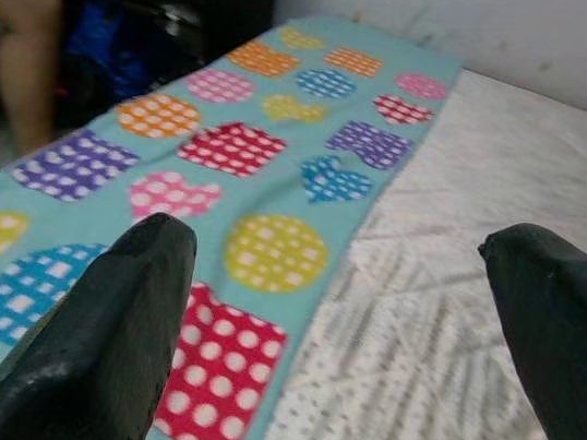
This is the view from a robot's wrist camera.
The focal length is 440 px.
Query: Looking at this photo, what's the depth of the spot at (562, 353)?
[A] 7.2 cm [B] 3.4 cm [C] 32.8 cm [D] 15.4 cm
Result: A
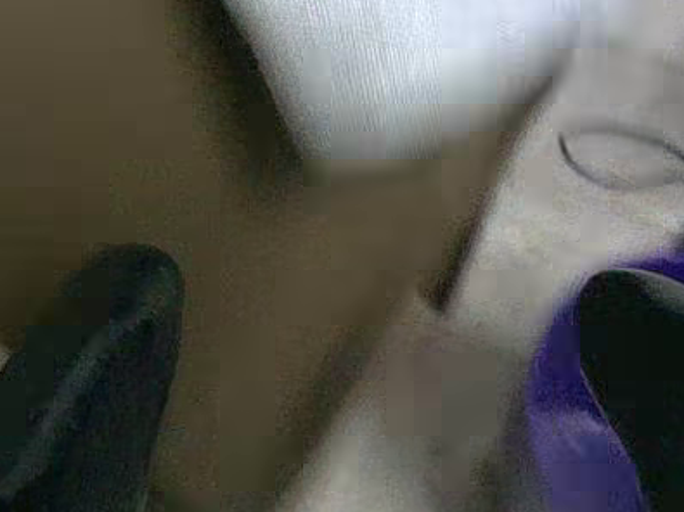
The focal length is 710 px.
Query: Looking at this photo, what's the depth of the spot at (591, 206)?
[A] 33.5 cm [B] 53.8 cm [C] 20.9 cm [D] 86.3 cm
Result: D
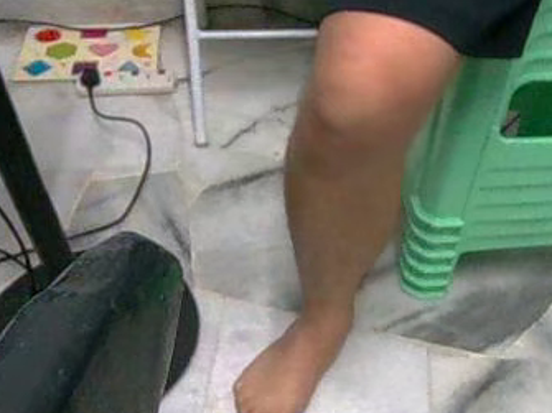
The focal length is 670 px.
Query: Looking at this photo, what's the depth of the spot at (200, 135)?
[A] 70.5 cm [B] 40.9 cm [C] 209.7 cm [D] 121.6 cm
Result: D
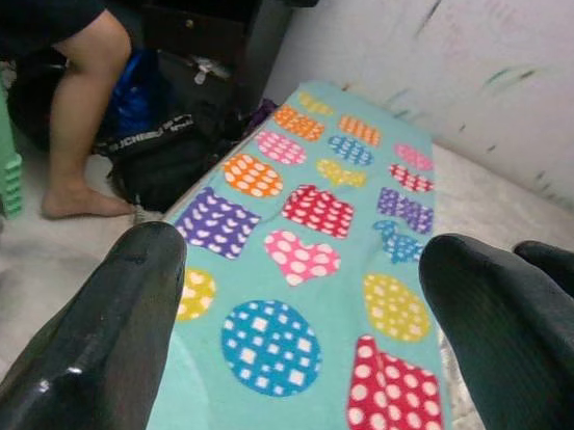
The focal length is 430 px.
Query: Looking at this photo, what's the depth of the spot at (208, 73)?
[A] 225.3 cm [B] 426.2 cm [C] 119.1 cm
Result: C
